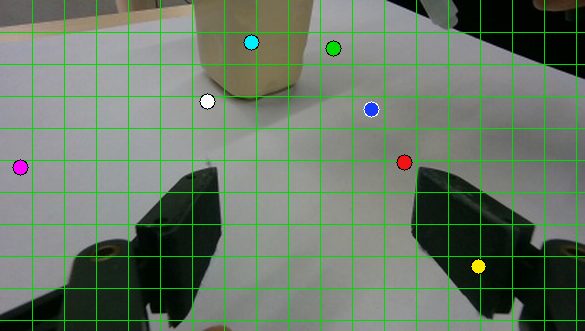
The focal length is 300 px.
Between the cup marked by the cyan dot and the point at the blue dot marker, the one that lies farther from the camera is the point at the blue dot marker.
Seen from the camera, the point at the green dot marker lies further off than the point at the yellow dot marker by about 0.326 m.
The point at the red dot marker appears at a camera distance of 0.256 m.
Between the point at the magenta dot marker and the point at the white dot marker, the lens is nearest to the point at the magenta dot marker.
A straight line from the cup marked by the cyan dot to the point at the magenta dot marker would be 0.185 m long.
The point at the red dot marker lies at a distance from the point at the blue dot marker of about 0.076 m.
